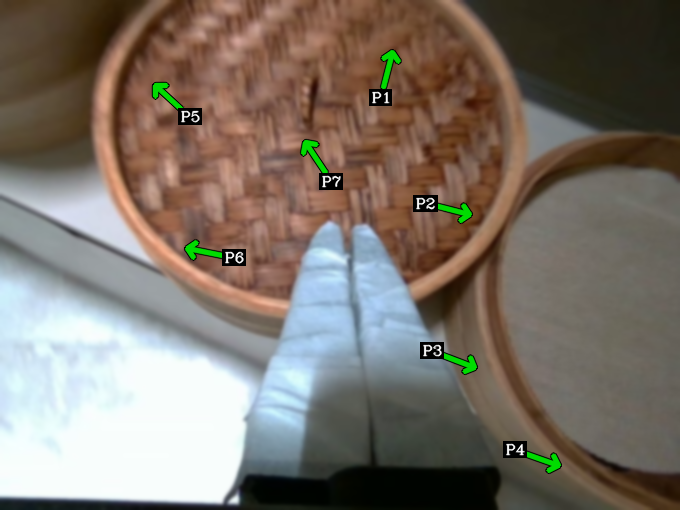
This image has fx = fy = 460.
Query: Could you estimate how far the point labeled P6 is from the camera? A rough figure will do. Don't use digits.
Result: two hundred fifty-eight millimetres
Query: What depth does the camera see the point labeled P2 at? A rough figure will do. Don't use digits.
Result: two hundred eighty-seven millimetres
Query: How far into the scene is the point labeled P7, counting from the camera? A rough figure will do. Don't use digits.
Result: two hundred eighty-three millimetres
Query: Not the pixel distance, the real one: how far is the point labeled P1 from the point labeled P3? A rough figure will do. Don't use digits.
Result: two hundred fourteen millimetres
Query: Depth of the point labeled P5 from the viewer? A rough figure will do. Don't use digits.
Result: two hundred ninety-two millimetres
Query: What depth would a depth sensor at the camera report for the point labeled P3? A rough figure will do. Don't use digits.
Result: three hundred seven millimetres
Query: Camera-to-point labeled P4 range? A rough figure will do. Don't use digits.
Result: two hundred seventy-three millimetres
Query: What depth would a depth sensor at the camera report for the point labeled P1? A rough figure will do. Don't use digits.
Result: three hundred eleven millimetres
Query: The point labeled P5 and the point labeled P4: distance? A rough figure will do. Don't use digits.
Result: three hundred thirty-seven millimetres
